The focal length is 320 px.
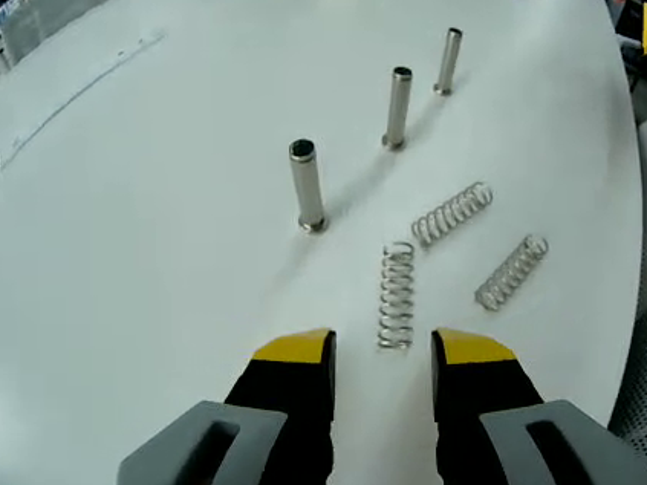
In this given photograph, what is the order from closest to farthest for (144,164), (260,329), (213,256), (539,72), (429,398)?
(429,398)
(260,329)
(213,256)
(144,164)
(539,72)

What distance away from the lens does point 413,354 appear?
0.142m

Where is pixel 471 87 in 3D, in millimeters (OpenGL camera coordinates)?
(127, 133, -236)

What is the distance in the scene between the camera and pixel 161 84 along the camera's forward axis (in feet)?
0.889

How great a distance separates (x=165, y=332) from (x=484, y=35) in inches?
16.58

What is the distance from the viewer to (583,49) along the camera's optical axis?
291 millimetres

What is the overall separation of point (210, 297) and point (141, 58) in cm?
33.7

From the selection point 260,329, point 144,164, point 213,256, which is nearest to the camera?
point 260,329

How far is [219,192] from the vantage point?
0.197 meters

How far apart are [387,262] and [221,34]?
0.338m

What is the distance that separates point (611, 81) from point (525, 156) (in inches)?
10.25

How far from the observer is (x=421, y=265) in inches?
6.42

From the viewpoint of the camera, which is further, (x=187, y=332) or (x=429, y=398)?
(x=187, y=332)

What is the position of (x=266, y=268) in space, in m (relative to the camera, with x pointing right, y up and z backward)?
(-0.030, -0.014, -0.169)

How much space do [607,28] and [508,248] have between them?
2.226 feet

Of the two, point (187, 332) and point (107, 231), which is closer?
point (187, 332)

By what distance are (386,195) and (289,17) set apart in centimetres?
29.6

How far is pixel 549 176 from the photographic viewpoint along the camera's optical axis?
184 mm

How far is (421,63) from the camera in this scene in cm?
25.8

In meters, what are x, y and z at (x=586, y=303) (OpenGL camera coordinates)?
(0.147, -0.042, -0.139)

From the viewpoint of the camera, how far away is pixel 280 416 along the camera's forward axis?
72 millimetres

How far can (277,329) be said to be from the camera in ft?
0.502

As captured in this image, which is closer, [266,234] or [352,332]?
[352,332]
